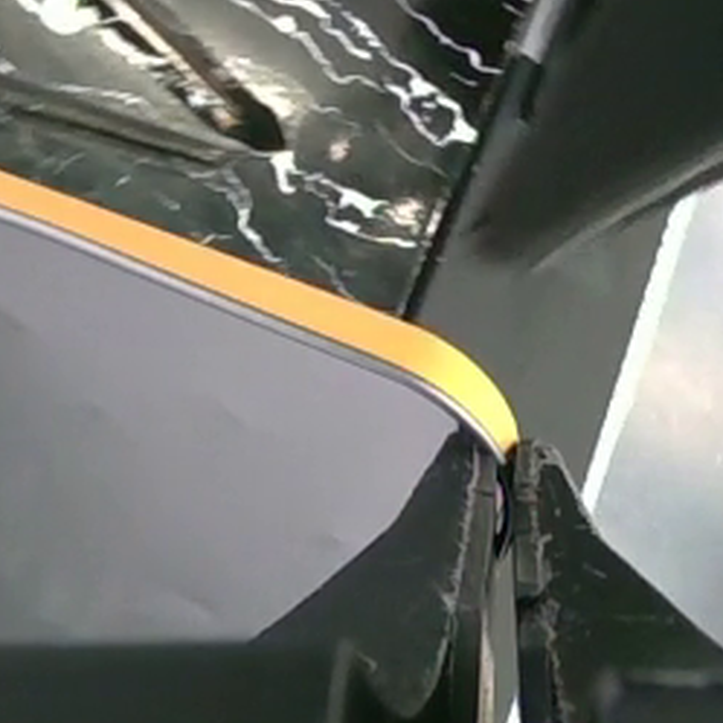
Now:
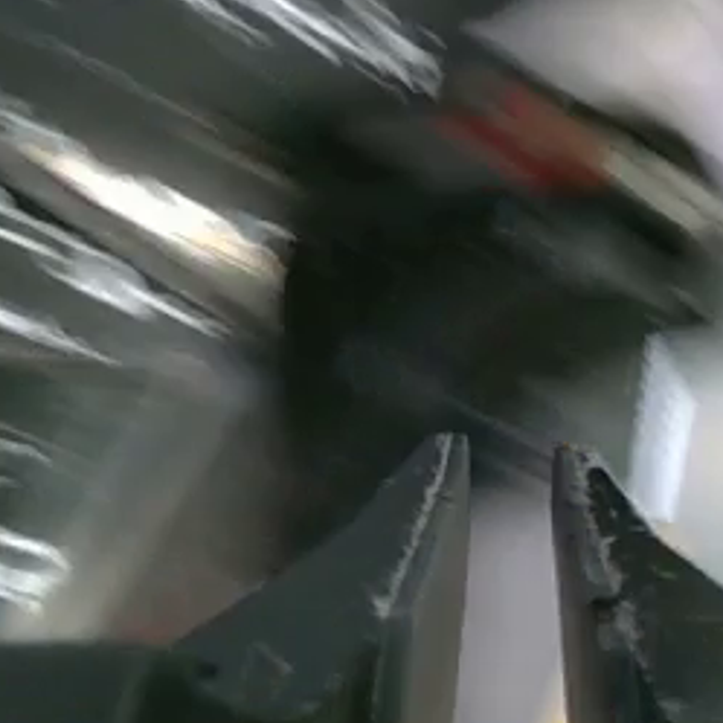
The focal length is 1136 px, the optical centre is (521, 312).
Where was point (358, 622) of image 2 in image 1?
on the gripper
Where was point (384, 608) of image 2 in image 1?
on the gripper
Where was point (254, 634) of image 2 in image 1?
on the gripper
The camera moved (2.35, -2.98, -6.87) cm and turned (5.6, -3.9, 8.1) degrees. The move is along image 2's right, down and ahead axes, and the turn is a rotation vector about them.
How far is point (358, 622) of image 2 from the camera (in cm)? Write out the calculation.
Match in image 1: it moves with the camera, so can't triangulate
Depth by eye ≈ 8.3 cm
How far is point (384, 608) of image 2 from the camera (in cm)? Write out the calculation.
Match in image 1: it moves with the camera, so can't triangulate
Depth by eye ≈ 8.9 cm
